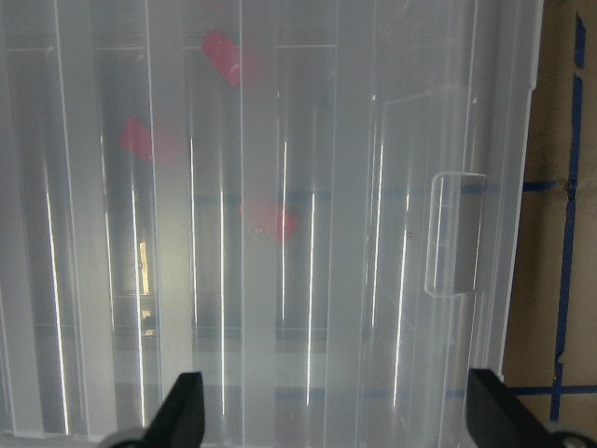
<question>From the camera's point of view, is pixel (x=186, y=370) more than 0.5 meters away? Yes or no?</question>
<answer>No</answer>
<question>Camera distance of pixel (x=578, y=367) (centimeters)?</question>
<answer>49.7 centimeters</answer>
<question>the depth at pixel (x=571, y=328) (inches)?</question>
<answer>19.3 inches</answer>
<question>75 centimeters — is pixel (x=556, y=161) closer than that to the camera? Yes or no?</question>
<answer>Yes</answer>
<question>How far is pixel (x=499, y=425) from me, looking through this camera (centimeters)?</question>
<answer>12.2 centimeters</answer>
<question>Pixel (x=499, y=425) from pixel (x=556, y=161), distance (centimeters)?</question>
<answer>41.7 centimeters</answer>
